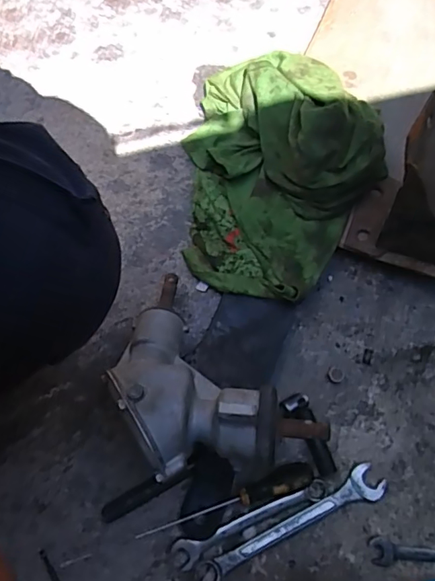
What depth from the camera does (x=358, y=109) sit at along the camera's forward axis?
0.596 m

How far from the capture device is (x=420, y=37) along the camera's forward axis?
27.56 inches

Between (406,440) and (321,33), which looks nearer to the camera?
(406,440)

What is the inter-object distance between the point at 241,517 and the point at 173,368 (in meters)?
0.183

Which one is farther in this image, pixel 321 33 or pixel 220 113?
pixel 321 33

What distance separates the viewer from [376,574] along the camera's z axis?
48.7cm

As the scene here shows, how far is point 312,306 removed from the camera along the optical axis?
0.590m

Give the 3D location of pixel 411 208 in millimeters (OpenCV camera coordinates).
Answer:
(185, -79, 481)

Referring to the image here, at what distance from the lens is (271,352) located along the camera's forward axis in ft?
1.756

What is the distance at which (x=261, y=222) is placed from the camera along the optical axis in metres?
0.598

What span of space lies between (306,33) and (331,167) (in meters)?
0.291

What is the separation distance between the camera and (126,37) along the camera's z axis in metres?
0.705

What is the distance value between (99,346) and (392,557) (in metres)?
0.356

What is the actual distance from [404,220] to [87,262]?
358mm

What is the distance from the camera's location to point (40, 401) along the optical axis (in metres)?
0.535

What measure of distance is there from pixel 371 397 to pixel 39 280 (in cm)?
42.2

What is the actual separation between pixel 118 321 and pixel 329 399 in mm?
248

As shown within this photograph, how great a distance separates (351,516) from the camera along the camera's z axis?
51.7 centimetres

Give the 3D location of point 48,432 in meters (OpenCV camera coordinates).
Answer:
(-0.179, 0.149, 0.527)

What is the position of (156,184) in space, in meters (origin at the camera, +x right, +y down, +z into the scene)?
(-0.078, -0.137, 0.629)

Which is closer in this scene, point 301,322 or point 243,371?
point 243,371

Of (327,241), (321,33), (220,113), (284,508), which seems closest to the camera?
(284,508)

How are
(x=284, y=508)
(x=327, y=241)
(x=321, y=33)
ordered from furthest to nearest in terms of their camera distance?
1. (x=321, y=33)
2. (x=327, y=241)
3. (x=284, y=508)
